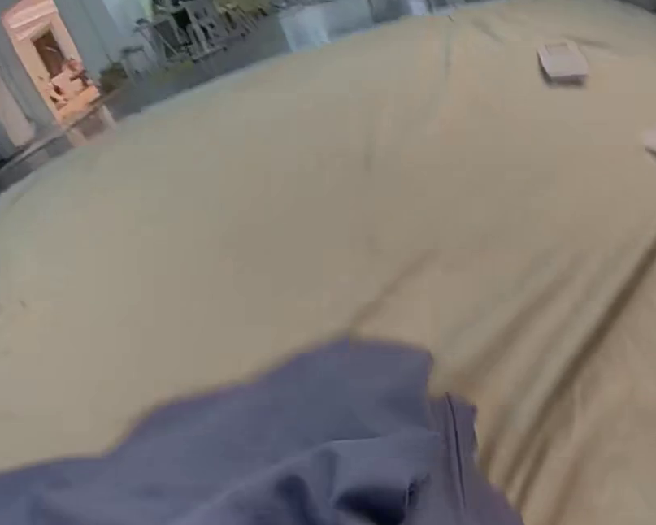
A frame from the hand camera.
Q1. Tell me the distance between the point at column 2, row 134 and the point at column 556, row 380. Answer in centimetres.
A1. about 849.4 cm

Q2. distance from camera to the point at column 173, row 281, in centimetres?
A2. about 37.7 cm

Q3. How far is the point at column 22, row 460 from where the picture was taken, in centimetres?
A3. about 27.6 cm

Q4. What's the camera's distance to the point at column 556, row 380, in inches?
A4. about 7.5 in

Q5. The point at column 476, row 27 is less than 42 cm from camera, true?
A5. no

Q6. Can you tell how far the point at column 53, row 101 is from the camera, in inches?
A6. about 263.4 in

